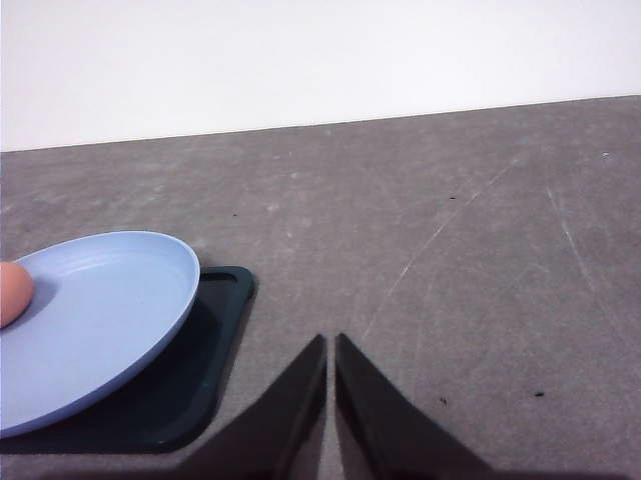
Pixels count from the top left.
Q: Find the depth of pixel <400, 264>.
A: I'd say 14.5 in.
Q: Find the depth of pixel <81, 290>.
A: I'd say 14.3 in.
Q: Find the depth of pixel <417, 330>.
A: I'd say 11.9 in.
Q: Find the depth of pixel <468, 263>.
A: I'd say 14.1 in.
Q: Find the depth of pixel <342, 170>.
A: I'd say 21.4 in.
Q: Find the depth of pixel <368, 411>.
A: I'd say 3.2 in.
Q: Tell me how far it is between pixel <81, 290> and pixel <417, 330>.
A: I'd say 10.4 in.
